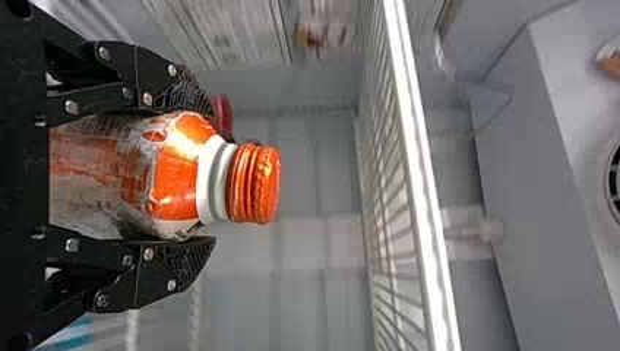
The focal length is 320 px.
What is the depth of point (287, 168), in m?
0.571
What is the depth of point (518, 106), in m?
0.413
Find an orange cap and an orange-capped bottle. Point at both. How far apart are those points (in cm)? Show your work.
Orange cap: pixel (252, 186), depth ~ 14.5 cm
Orange-capped bottle: pixel (151, 173), depth ~ 12.8 cm
Offset in the image plane ~ 3.8 cm
Depth offset = 14.5 - 12.8 = 1.7 cm
Total distance = sqrt(offset in the image plane**2 + depth offset**2) = sqrt(3.8**2 + 1.7**2) = 4.2 cm
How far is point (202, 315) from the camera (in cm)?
50.7
